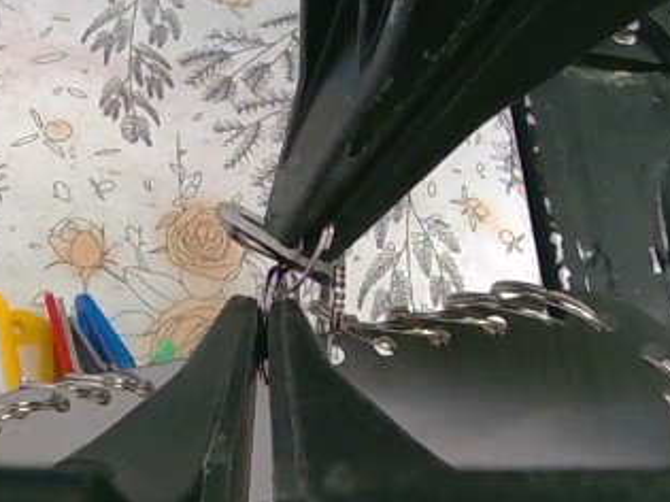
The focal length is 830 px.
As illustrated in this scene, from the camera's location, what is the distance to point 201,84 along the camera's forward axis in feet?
0.98

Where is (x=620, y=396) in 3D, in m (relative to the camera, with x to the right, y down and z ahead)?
(0.048, 0.024, 0.144)

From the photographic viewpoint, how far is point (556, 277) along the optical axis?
28.5cm

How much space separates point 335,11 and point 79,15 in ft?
0.63

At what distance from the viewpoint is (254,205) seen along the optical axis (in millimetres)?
273

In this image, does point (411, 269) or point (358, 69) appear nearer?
point (358, 69)

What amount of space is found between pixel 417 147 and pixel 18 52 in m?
0.21

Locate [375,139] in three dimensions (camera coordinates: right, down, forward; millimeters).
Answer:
(6, -17, 123)

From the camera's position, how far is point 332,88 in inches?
5.31

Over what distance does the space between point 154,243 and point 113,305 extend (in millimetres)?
25

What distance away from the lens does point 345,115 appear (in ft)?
0.41

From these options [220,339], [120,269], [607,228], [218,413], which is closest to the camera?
[218,413]

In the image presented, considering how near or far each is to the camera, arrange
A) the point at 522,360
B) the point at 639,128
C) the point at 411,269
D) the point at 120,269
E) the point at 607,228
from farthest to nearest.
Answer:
the point at 639,128, the point at 607,228, the point at 411,269, the point at 120,269, the point at 522,360

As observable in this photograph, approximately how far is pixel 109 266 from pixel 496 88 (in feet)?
0.53

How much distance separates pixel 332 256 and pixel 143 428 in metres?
0.06

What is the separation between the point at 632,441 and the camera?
142 mm

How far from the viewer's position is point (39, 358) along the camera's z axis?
225 mm

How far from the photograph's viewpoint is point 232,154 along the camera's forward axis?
28.2cm

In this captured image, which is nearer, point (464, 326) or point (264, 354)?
point (264, 354)

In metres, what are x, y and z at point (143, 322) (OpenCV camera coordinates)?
(-0.056, 0.021, 0.240)

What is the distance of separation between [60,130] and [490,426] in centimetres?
18.8

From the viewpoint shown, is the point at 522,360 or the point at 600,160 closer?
the point at 522,360

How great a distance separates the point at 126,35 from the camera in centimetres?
30.2
